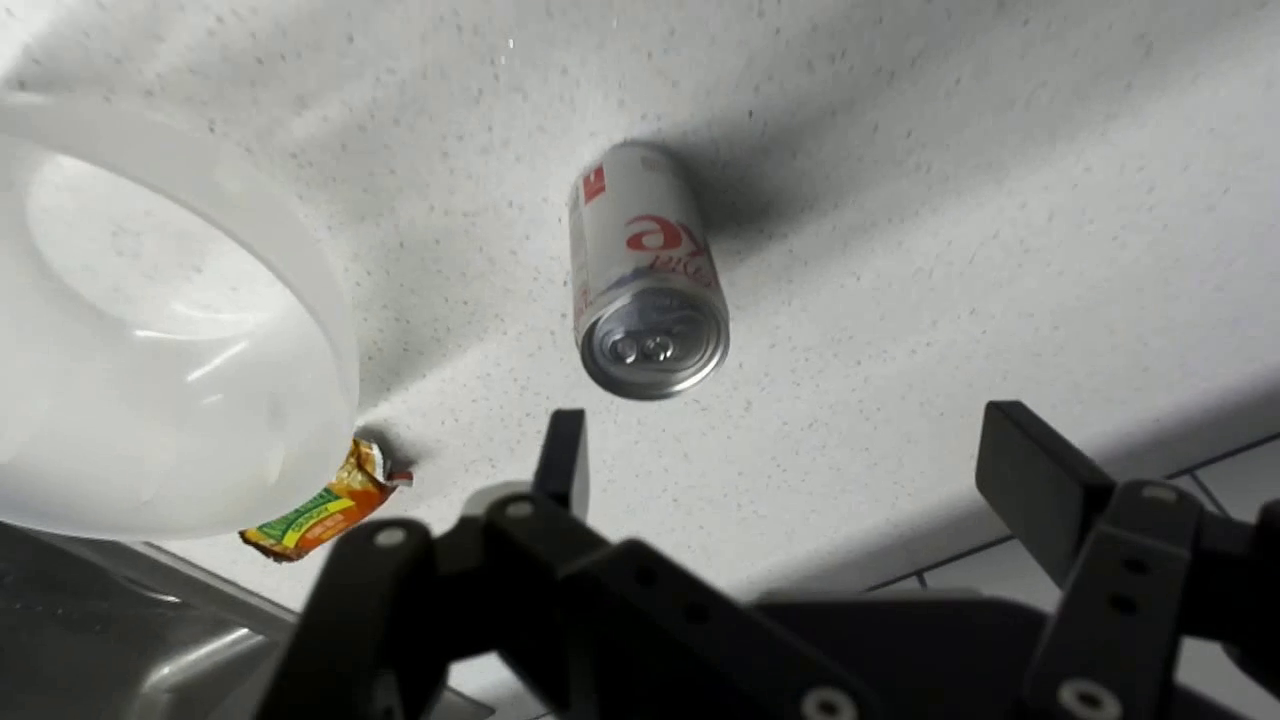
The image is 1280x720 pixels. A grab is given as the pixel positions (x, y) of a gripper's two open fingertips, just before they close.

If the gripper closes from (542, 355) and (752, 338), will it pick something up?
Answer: Yes

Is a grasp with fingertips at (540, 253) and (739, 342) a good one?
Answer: Yes

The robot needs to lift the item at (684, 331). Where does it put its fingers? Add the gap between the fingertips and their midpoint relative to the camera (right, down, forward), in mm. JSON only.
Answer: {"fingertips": [[547, 314], [746, 281]], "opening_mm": 75, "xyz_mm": [1, -24, 276]}

